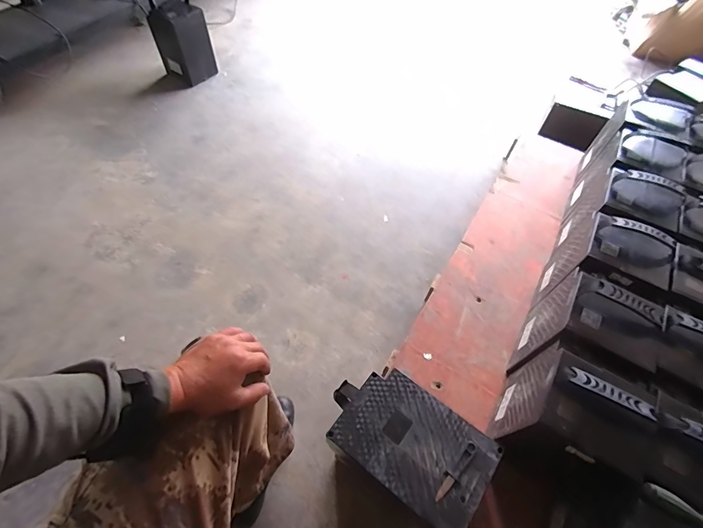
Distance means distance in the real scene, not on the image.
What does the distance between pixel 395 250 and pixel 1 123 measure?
1471mm

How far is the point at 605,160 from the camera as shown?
3.239ft

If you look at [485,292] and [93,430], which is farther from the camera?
[485,292]

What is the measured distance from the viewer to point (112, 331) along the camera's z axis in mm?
993

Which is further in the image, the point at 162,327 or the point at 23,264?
the point at 23,264

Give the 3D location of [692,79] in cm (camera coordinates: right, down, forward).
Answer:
(126.9, -68.7, 137.8)

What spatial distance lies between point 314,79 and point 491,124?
839 mm

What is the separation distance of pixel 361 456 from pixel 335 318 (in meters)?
0.458

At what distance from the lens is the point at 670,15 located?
1.678 metres

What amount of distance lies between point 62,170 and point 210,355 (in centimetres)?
117.5

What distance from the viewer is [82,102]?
1.481 metres

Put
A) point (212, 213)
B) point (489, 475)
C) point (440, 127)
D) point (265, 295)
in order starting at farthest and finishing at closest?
point (440, 127)
point (212, 213)
point (265, 295)
point (489, 475)

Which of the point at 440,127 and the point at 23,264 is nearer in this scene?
the point at 23,264

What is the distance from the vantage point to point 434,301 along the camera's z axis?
95.6 cm

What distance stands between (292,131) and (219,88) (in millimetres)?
398

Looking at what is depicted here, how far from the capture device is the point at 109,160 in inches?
51.62

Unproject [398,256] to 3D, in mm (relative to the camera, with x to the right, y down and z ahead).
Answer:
(148, -23, 1159)

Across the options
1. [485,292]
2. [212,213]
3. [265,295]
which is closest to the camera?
[485,292]

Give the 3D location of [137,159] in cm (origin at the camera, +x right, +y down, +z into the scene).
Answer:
(-77.3, -37.9, 133.8)

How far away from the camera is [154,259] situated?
1119 millimetres

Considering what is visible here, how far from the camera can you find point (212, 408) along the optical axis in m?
0.454

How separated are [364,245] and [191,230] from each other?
1.802 feet

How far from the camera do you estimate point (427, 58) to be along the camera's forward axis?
206.9 cm
